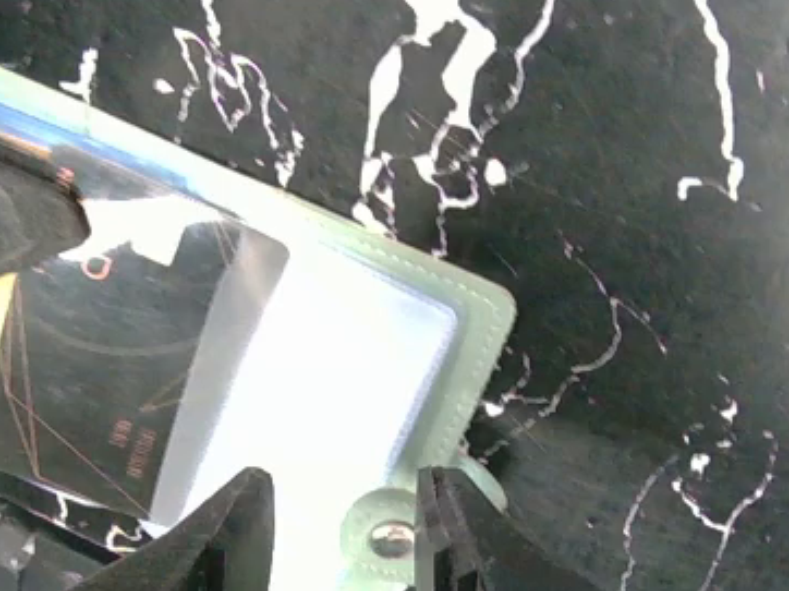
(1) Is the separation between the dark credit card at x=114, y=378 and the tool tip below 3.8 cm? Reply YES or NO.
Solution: NO
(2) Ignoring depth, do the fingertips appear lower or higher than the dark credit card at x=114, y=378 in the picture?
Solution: lower
